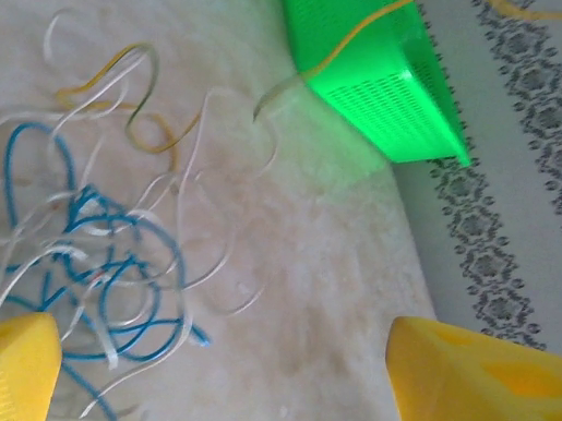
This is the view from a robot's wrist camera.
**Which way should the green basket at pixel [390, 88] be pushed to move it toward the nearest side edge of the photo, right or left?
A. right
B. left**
A

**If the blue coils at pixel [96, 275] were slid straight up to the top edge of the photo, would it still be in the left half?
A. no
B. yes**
B

